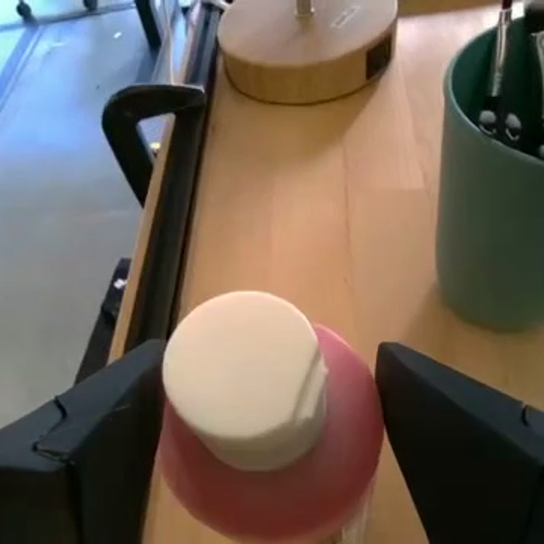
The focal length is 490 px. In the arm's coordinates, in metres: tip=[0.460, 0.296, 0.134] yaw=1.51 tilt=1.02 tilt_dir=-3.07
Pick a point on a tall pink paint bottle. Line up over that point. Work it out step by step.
Tall pink paint bottle: at (257, 416)
Going straight down, the gripper lands at: (270, 362)
Gap right in the picture ~ 0.000 m
Gap up in the picture ~ -0.022 m
Picture right, in the arm's axes = (cos(yaw), sin(yaw)) = (cos(1.51), sin(1.51)) = (0.061, 0.998)
Picture up, in the arm's axes = (-sin(yaw), cos(yaw)) = (-0.998, 0.061)
Move = gap right * picture right + gap up * picture up = 0.000 * (0.061, 0.998) + (-0.022) * (-0.998, 0.061) = (0.022, -0.001) m
Target = tip + move = (0.460, 0.296) + (0.022, -0.001) = (0.482, 0.295) m
Distance to move = sqrt(0.022**2 + (-0.001)**2) = 0.022 m
Already lined up (within 0.02 m)? 0.022 >= 0.02, so no
